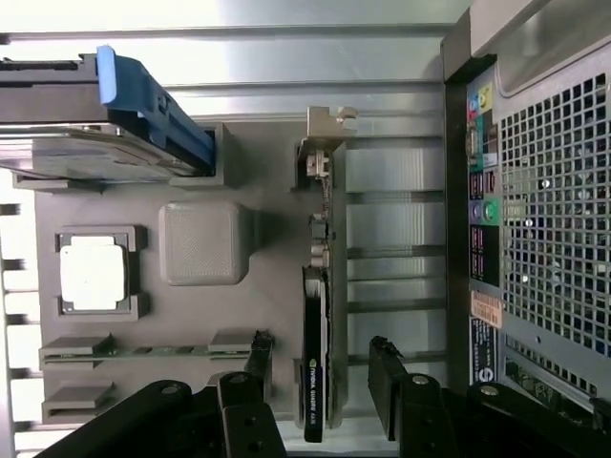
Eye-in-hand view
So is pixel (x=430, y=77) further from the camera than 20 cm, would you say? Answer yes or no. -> yes
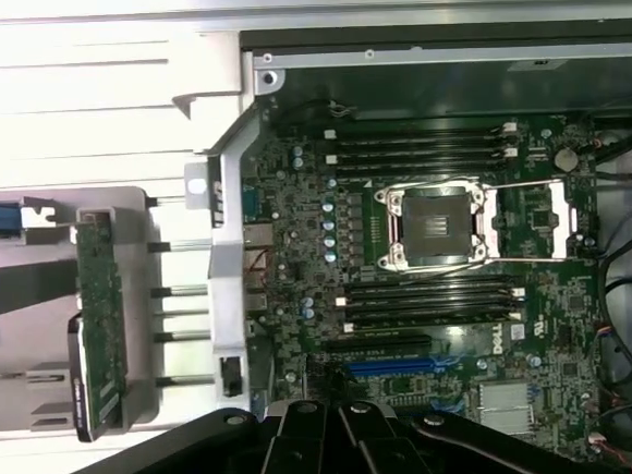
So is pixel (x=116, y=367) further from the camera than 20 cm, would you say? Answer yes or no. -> yes
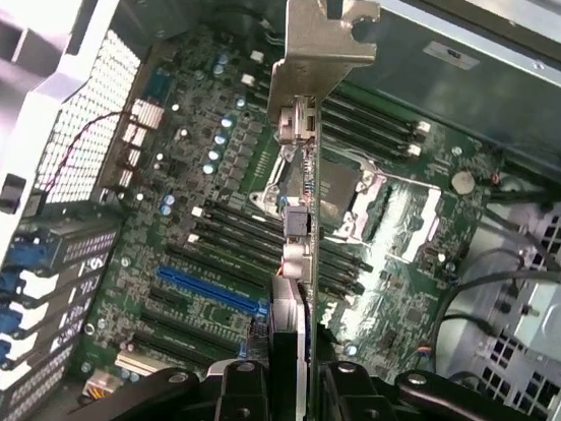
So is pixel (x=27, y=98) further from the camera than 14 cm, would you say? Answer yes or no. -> yes
